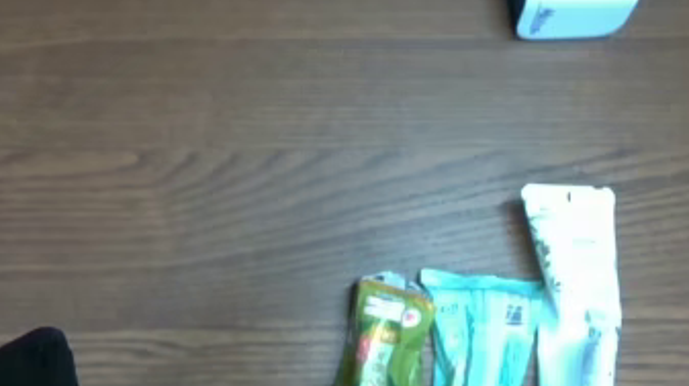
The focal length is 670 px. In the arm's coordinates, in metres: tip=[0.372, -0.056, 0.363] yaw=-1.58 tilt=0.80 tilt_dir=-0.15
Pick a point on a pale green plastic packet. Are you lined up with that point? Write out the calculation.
Pale green plastic packet: pixel (487, 305)
Where the gripper would land if lowered vertically: (332, 364)
Error right in the image ~ 0.101 m
Error up in the image ~ 0.038 m
Image right, in the arm's axes = (cos(yaw), sin(yaw)) = (cos(-1.58), sin(-1.58)) = (-0.009, -1.000)
Image up, in the arm's axes = (-sin(yaw), cos(yaw)) = (1.000, -0.009)
Move = error right * image right + error up * image up = 0.101 * (-0.009, -1.000) + 0.038 * (1.000, -0.009) = (0.037, -0.101) m
Goal = tip + move = (0.372, -0.056) + (0.037, -0.101) = (0.409, -0.157) m
Length of the move = sqrt(0.037**2 + (-0.101)**2) = 0.108 m
Lined up (within 0.02 m)? 0.108 >= 0.02, so no
